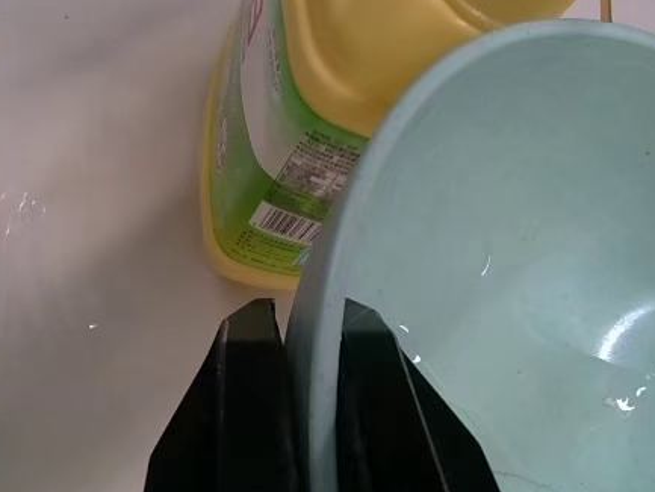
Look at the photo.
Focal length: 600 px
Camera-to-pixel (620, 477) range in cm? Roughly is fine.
14 cm.
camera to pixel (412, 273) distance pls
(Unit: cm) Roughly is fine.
13 cm.
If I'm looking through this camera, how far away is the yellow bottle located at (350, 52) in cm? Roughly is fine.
14 cm.
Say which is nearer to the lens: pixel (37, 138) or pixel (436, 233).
Pixel (436, 233).
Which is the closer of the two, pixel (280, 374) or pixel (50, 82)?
Pixel (280, 374).
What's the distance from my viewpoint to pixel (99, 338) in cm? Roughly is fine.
23 cm.
